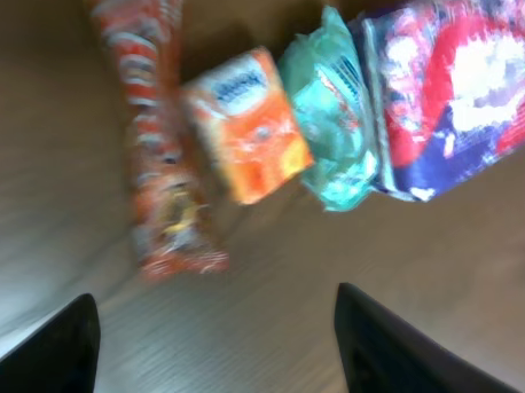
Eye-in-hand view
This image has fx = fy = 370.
A lid slides in horizontally and hides the purple-and-red pack at (x=446, y=47) only after hiding the orange packet at (x=237, y=104). From which side of the image does it enter: right or left?
Answer:
Left
Seen from the reverse side of a transparent slide of this photo, which side of the orange packet at (x=237, y=104) is the teal pack at (x=319, y=62) on: right or left?
Answer:
Left
Which direction, right or left, would the teal pack at (x=319, y=62) need to go to end up on the other side of the purple-and-red pack at (x=446, y=47) as seen by the camera?
Answer:
Right
